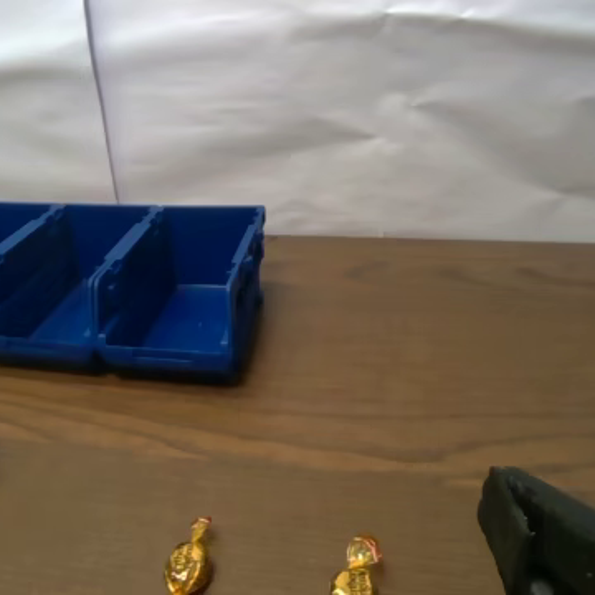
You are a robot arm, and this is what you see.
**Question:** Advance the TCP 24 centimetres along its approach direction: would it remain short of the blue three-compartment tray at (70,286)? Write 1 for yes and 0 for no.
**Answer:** 1

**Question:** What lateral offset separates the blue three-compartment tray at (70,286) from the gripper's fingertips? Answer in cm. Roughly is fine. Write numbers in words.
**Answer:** left by sixteen centimetres

